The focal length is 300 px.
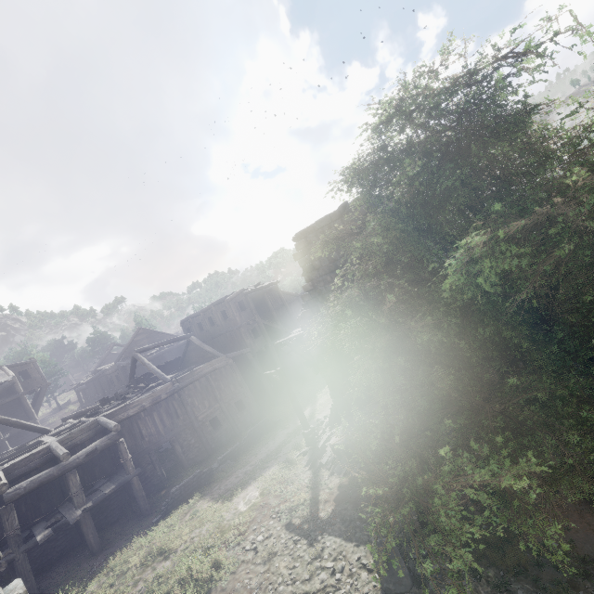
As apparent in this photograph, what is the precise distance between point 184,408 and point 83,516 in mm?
7585

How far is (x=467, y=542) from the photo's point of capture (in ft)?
26.3

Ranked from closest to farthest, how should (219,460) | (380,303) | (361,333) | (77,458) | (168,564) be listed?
(361,333) → (380,303) → (168,564) → (77,458) → (219,460)

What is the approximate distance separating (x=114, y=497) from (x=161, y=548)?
6.48 m

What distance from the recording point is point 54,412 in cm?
4378

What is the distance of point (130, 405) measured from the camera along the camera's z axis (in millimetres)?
18672

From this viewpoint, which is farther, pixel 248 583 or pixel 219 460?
pixel 219 460

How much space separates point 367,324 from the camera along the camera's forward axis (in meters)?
5.95

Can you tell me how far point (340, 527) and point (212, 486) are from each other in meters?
8.78

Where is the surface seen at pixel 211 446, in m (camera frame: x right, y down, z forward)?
(-6.10, 10.65, 21.11)

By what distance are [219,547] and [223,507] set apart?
2.44 meters

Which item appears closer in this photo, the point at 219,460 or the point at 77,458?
the point at 77,458

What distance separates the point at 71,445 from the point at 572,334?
21619mm

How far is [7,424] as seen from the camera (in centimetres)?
1856

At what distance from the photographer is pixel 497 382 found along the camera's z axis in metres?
5.61

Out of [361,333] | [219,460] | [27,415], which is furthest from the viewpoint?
[27,415]

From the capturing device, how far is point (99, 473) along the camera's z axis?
16547mm

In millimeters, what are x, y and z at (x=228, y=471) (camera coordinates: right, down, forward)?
(-3865, 9913, 16828)

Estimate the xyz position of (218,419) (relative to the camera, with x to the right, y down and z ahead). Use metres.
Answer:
(-5.84, 9.09, 22.11)

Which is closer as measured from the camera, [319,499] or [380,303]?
[380,303]

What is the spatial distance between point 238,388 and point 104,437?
33.3 feet

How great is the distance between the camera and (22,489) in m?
12.9

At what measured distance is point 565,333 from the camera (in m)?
5.59
